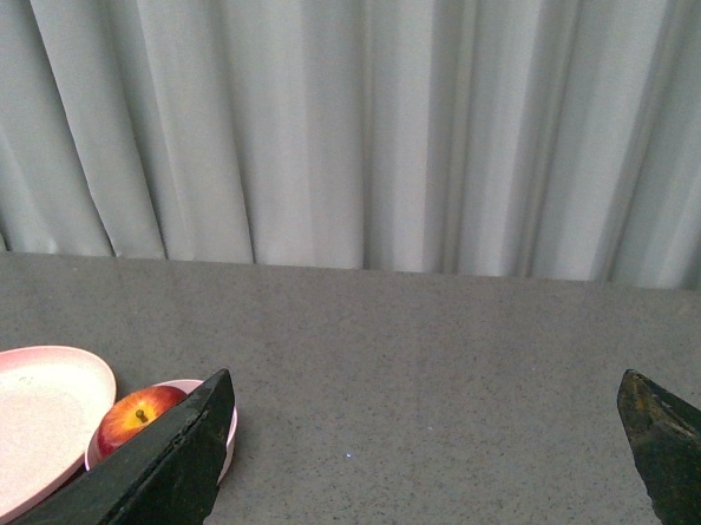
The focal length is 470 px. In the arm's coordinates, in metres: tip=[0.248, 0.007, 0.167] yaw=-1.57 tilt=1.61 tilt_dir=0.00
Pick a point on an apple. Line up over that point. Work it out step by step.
Apple: pixel (143, 406)
Going straight down, the gripper lands: below the image
Offset right in the image ≈ -0.199 m
Offset up in the image ≈ 0.202 m
Image right, in the arm's axes = (cos(yaw), sin(yaw)) = (cos(-1.57), sin(-1.57)) = (0.001, -1.000)
Image up, in the arm's axes = (-sin(yaw), cos(yaw)) = (1.000, 0.001)
Move = offset right × image right + offset up × image up = -0.199 × (0.001, -1.000) + 0.202 × (1.000, 0.001) = (0.202, 0.199) m
Target = tip + move = (0.248, 0.007) + (0.202, 0.199) = (0.450, 0.206) m
Distance to move = √(0.202² + 0.199²) = 0.284 m
Lined up before the move (within 0.02 m)? 0.284 ≥ 0.02, so no
